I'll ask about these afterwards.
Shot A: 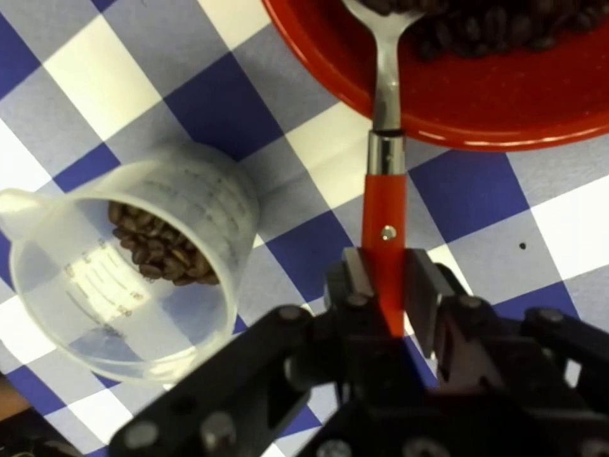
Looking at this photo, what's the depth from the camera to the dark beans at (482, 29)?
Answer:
17.1 centimeters
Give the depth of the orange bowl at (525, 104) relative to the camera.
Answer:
16.7 centimeters
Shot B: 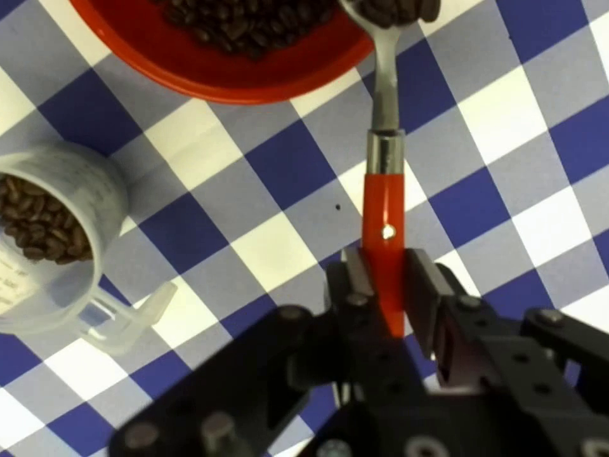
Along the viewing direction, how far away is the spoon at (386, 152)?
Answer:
15.9 centimeters
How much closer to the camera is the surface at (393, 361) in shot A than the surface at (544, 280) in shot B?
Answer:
22.9 centimeters
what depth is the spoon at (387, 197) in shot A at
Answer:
16.0 centimeters
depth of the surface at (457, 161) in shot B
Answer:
28.5 centimeters
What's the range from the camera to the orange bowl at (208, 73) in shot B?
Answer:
22.7 centimeters
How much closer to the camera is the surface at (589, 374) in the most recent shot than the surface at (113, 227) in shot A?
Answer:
11.4 centimeters
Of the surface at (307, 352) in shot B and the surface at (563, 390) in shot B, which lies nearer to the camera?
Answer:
the surface at (563, 390) in shot B
